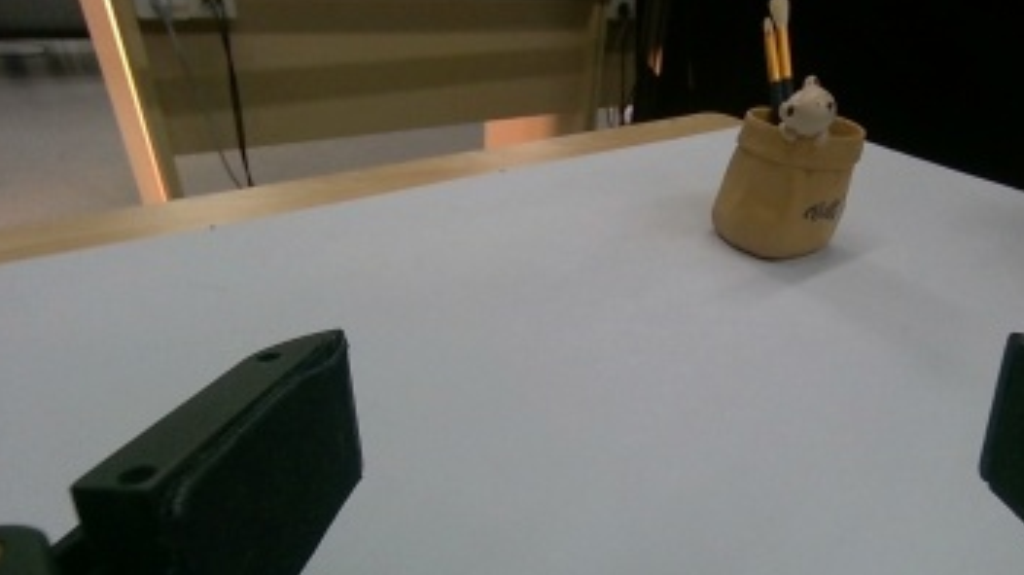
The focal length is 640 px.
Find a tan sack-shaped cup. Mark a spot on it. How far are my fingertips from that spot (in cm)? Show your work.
Where the fingertips would meet: at (659, 352), depth ≈ 11.2 cm
Tan sack-shaped cup: at (777, 208), depth ≈ 37.8 cm
Forward = object depth - fingertip depth = 37.8 - 11.2 = 26.6 cm
Right of the fingertips ≈ 9.4 cm
Down from the fingertips ≈ -8.1 cm
Total distance = sqrt(forward^2 + right^2 + down^2) = sqrt(26.6^2 + 9.4^2 + (-8.1)^2) = 29.4 cm
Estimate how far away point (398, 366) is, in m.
0.267
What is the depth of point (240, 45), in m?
1.299
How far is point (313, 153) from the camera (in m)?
2.212
